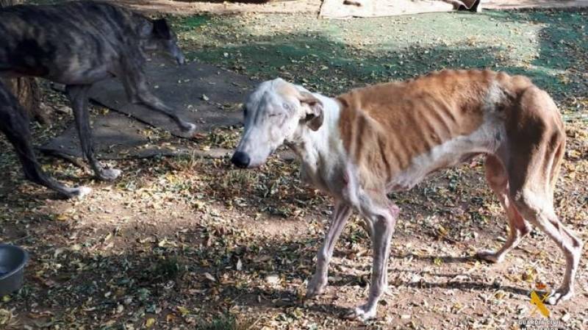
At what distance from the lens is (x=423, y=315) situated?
377cm

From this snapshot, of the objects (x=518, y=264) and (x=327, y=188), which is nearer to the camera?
(x=327, y=188)

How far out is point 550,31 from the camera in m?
9.32

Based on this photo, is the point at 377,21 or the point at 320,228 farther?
the point at 377,21

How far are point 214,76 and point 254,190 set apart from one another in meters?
2.60

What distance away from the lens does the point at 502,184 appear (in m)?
4.04

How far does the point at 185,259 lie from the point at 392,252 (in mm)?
1442

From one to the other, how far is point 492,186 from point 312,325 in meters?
1.51

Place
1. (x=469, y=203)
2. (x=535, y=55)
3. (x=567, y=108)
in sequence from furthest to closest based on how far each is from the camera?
(x=535, y=55) > (x=567, y=108) > (x=469, y=203)

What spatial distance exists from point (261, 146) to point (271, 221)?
1949 mm

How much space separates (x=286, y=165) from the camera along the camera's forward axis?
5508mm

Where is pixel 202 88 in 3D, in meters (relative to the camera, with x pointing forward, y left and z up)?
(6.96, 1.03, 0.86)

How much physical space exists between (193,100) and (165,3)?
14.3ft

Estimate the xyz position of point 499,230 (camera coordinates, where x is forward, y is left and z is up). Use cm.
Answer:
(466, -154, -49)

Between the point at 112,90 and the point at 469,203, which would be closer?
the point at 469,203

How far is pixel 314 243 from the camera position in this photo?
4480mm

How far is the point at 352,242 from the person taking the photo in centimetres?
447

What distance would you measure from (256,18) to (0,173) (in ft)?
17.6

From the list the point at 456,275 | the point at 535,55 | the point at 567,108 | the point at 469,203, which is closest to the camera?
the point at 456,275

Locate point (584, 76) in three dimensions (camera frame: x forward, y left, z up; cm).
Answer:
(769, -360, 110)

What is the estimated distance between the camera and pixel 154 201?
16.3 ft

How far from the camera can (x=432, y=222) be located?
4.74 meters

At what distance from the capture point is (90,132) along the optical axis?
5324 mm
